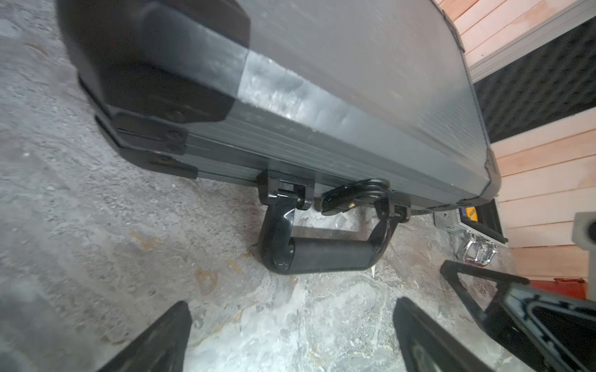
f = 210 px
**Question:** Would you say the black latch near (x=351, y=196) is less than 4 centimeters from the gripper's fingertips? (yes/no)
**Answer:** No.

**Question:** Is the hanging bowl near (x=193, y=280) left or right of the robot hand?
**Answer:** I can't see the hanging bowl here.

